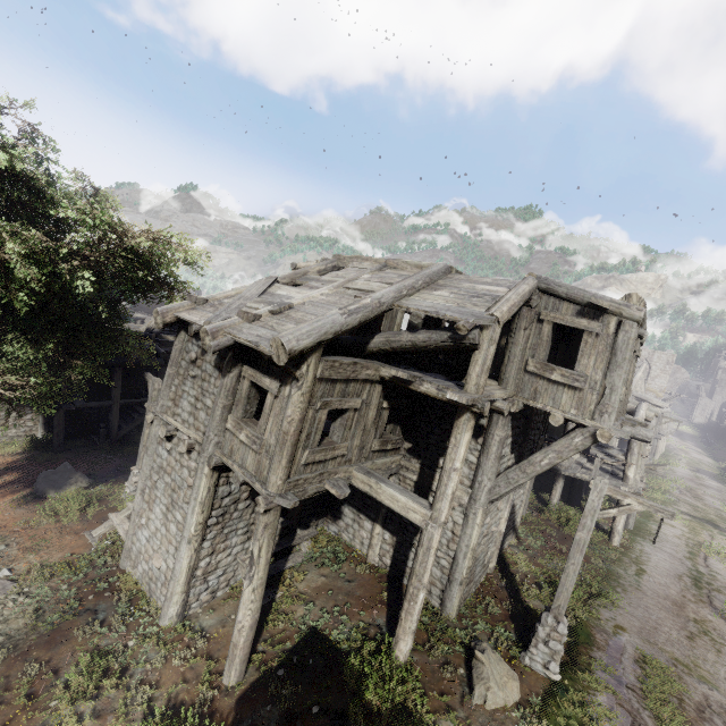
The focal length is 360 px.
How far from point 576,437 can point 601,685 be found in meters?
5.63

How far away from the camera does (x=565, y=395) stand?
28.3 ft

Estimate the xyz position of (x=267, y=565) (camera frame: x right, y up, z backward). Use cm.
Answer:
(-198, -419, -751)

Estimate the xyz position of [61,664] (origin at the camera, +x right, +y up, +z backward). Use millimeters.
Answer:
(-6501, -6501, -7836)

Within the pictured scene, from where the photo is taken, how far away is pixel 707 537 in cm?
1750

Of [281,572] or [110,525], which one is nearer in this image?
[281,572]

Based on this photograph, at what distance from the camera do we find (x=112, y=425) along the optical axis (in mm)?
19453

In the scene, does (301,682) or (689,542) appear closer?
(301,682)

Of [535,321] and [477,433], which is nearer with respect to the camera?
[535,321]

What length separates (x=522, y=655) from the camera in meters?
8.85

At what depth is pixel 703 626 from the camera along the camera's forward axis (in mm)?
10875

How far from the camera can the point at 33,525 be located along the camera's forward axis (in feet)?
39.9

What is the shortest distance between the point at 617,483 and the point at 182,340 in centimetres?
1724

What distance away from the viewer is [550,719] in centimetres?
750

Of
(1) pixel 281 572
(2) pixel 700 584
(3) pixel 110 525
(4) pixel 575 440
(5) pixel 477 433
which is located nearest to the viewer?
(4) pixel 575 440

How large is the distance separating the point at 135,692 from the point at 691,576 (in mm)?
17782

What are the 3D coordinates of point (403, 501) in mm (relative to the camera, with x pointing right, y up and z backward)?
(920, -3173, -8289)

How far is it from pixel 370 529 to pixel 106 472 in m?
12.7

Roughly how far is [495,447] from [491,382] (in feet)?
5.47

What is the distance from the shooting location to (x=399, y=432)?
10531 mm

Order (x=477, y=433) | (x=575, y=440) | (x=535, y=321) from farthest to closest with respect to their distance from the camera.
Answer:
(x=477, y=433)
(x=535, y=321)
(x=575, y=440)

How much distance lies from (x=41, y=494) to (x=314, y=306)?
536 inches

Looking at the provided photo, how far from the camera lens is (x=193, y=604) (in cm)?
914
